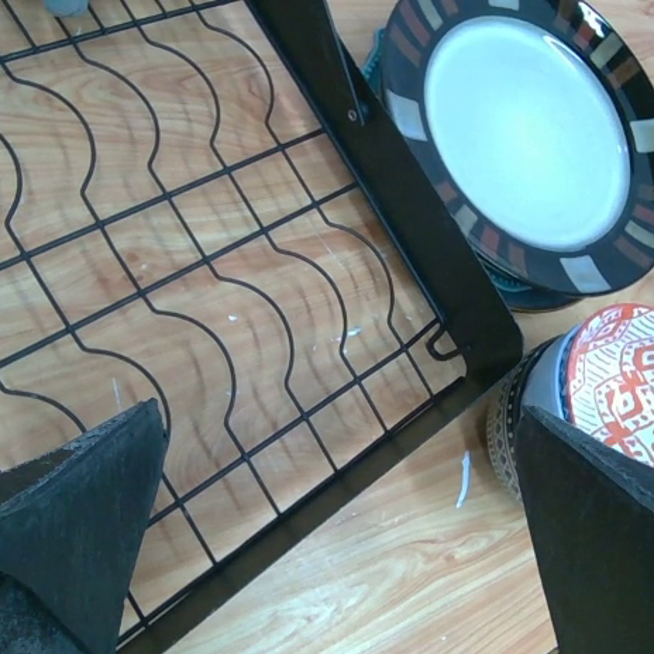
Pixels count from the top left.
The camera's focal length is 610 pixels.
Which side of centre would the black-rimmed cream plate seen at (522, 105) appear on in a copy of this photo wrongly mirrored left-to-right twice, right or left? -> right
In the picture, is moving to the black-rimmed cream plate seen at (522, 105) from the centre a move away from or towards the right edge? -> towards
